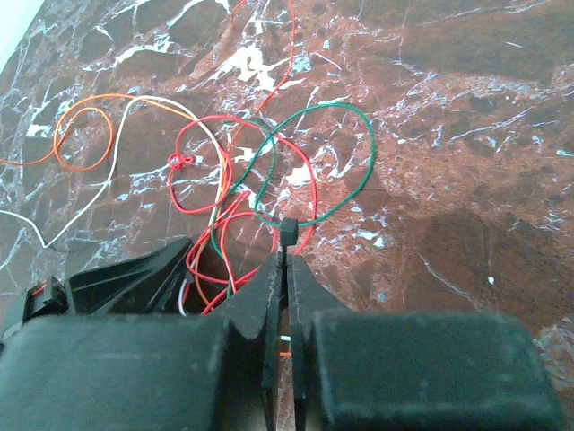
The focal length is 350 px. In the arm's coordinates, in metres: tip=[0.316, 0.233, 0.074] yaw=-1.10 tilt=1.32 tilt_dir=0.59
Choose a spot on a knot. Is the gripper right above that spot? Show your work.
Knot: at (176, 161)
Where the gripper would land: (325, 290)
Gap right in the picture ≈ -0.123 m
Gap up in the picture ≈ 0.118 m
Picture right, in the arm's axes = (cos(yaw), sin(yaw)) = (cos(-1.10), sin(-1.10)) = (0.454, -0.891)
Picture up, in the arm's axes = (-sin(yaw), cos(yaw)) = (0.891, 0.454)
Move = gap right × picture right + gap up × picture up = -0.123 × (0.454, -0.891) + 0.118 × (0.891, 0.454) = (0.049, 0.163) m
Goal = tip + move = (0.316, 0.233) + (0.049, 0.163) = (0.365, 0.396) m
Distance to move = √(0.049² + 0.163²) = 0.170 m
Lined up (within 0.02 m)? 0.170 ≥ 0.02, so no
